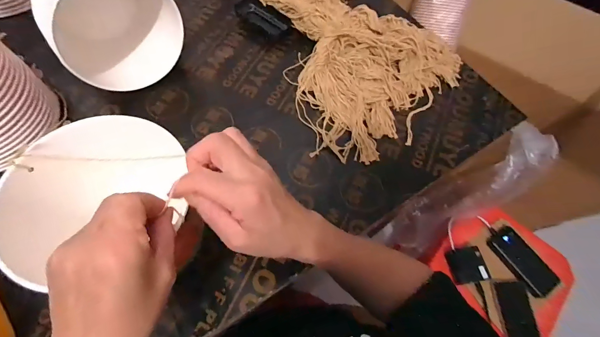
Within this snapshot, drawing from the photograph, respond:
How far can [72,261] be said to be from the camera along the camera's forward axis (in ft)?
0.588

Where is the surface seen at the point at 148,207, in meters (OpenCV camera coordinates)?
(-0.115, 0.030, 0.228)

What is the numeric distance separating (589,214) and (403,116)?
0.624 meters

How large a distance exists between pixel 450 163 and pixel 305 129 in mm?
224

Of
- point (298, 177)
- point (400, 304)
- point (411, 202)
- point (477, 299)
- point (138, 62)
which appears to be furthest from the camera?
point (411, 202)

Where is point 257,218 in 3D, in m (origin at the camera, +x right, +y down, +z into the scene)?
(-0.035, 0.040, 0.242)

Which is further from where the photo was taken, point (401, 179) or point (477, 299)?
point (477, 299)

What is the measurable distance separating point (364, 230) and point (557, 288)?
1.973 ft

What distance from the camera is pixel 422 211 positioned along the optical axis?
826mm

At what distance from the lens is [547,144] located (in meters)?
0.637

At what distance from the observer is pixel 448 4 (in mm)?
924

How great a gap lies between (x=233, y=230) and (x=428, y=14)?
1028 mm

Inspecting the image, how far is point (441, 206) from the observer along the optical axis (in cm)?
79.8

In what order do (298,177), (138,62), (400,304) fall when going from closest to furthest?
(400,304)
(298,177)
(138,62)

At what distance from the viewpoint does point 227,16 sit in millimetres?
567

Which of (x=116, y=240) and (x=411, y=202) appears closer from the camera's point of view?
(x=116, y=240)

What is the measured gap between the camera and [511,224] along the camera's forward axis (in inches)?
30.00

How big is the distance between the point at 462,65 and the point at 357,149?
0.847 feet

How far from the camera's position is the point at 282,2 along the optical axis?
1.754ft

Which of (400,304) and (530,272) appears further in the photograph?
(530,272)

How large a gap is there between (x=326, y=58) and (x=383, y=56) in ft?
0.329

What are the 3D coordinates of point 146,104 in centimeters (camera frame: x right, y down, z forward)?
(-24.0, -10.0, 47.0)

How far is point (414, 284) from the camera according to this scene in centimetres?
35.2
